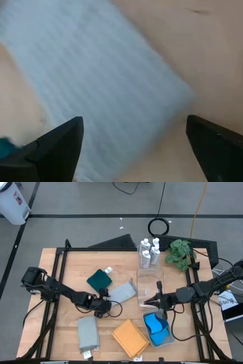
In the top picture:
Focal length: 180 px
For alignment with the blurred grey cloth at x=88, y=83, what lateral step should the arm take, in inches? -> Should be 1.3 in left.
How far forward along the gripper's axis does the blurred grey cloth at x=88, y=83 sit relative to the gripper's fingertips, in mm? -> Around 39 mm to go.
